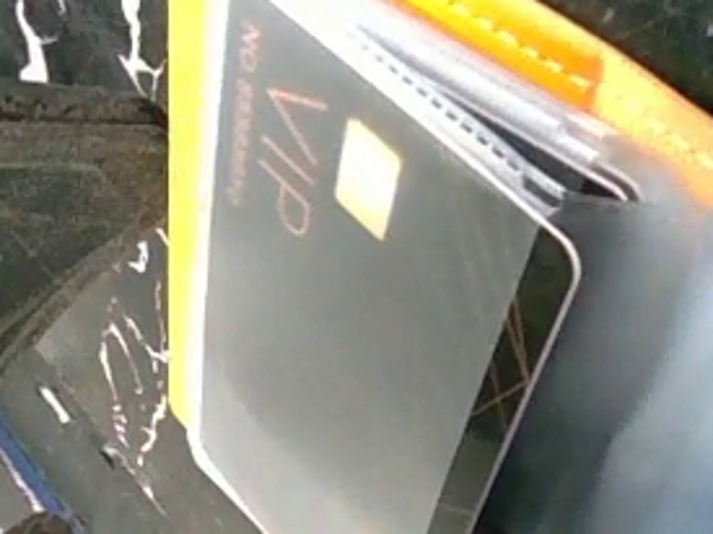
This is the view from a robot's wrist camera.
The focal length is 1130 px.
Input: the point at [372, 320] further from lens than the point at [636, 211]
Output: Yes.
Input: What depth does the camera see the point at [631, 509] at? A rough figure will do.
Output: Roughly 109 mm.
Input: Estimate the distance from the camera to the point at [97, 60]. A rough figure will do.
Output: Roughly 183 mm.
Input: So how far away from us is the point at [177, 493] in this picture? A rough figure will do.
Output: Roughly 234 mm.
